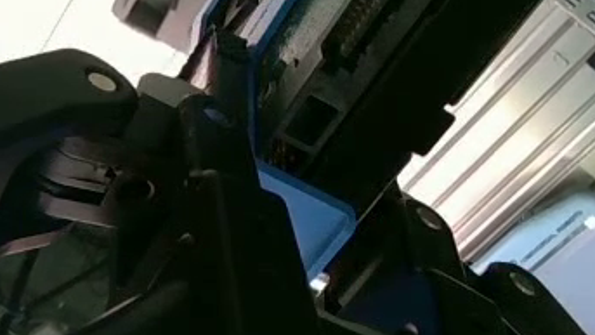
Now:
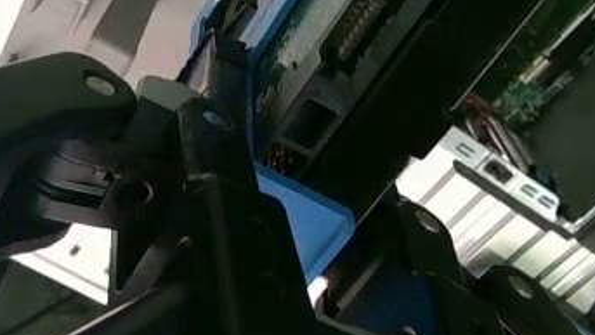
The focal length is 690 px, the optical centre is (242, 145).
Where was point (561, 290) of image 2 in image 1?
out of view
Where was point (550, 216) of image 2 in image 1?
out of view
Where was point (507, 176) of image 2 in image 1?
out of view
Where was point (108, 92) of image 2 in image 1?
on the gripper
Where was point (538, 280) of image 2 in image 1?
out of view
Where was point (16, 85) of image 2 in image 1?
on the gripper
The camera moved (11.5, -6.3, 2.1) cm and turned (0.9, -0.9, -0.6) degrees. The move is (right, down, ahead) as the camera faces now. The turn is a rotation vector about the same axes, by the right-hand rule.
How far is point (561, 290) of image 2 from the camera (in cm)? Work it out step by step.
Same point in image 1: out of view, so can't triangulate
Depth by eye ≈ 70.0 cm
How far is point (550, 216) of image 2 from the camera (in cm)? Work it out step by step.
Same point in image 1: out of view, so can't triangulate
Depth by eye ≈ 43.8 cm
